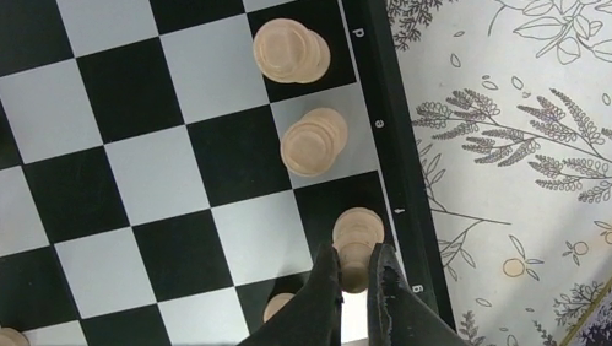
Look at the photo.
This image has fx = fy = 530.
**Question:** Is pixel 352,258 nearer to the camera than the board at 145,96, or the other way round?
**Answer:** Pixel 352,258

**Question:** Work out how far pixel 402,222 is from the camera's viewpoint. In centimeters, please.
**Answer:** 19.2 centimeters

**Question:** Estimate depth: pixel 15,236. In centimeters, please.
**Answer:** 21.2 centimeters

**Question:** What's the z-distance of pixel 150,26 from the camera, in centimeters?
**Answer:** 19.1 centimeters

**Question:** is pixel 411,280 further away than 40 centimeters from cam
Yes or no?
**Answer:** No

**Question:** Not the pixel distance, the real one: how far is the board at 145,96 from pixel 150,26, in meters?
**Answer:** 0.024 meters

